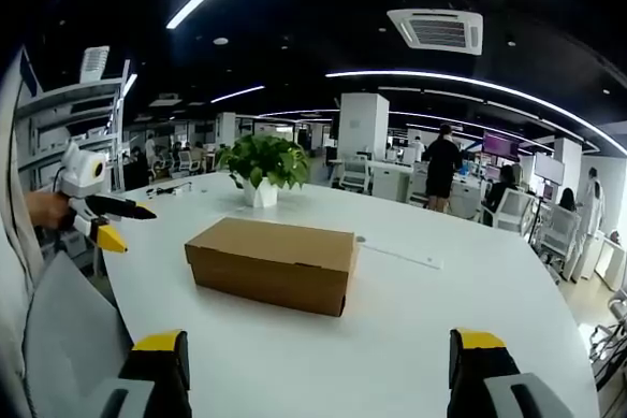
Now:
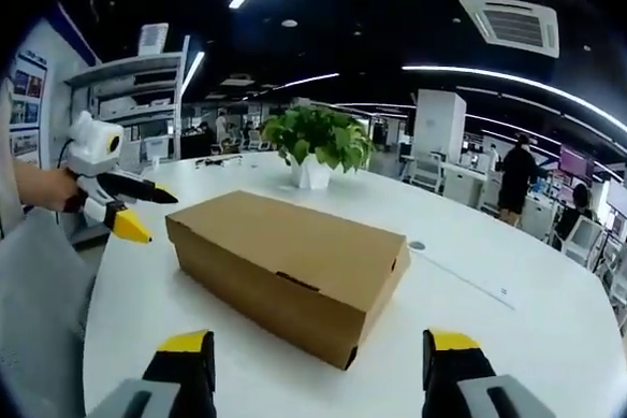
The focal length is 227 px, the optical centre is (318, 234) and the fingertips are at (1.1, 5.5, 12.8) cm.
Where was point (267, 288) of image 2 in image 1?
[281, 276]
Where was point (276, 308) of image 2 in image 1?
[289, 287]
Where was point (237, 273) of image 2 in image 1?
[257, 273]
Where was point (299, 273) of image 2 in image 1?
[304, 261]
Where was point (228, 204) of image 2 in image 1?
[226, 229]
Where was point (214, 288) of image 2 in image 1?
[234, 290]
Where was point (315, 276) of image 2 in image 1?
[314, 262]
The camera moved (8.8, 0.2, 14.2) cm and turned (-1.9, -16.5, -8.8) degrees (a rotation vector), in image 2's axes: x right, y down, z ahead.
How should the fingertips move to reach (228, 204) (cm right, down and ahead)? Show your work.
Same point in image 1: (226, 229)
Lens distortion: small
Without the rotation = (226, 229) rotated by (1.9, 16.5, 8.8) degrees = (298, 214)
Disparity in x = 298 - 228 = 70 px
Pixels from centre = 298 - 318 = -20 px
Depth = (focal length · move right - pixels from centre · move ahead) / disparity = (227 · 8.8 - (-20) · 14.2) / 70 = (1997.6 - (-284)) / 70 = 2281.6 / 70 = 32.6 cm
Right of the camera ≈ -13.8 cm
Down from the camera ≈ -4.6 cm
From the fingertips = (right, down, depth) - fingertips = (-13.8, -4.6, 32.6) - (1.1, 5.5, 12.8) = (-14.9, -10.1, 19.8) cm
Between the fingers? no
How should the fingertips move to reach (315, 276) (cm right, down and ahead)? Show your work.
Same point in image 1: (314, 262)
Lens distortion: small
Without the rotation = (314, 262) rotated by (1.9, 16.5, 8.8) degrees = (377, 259)
Disparity in x = 377 - 315 = 62 px
Pixels from centre = 377 - 318 = 59 px
Depth = (focal length · move right - pixels from centre · move ahead) / disparity = (227 · 8.8 - 59 · 14.2) / 62 = (1997.6 - 837.8) / 62 = 1159.8 / 62 = 18.7 cm
Right of the camera = (x - centre x) · depth / focal length = (315 - 318) · 18.7 / 227 = -0.2 cm
Down from the camera = (y - centre y) · depth / focal length = (276 - 234) · 18.7 / 227 = 3.5 cm
From the fingertips = (right, down, depth) - fingertips = (-0.2, 3.5, 18.7) - (1.1, 5.5, 12.8) = (-1.3, -2.0, 5.9) cm
Between the fingers? no
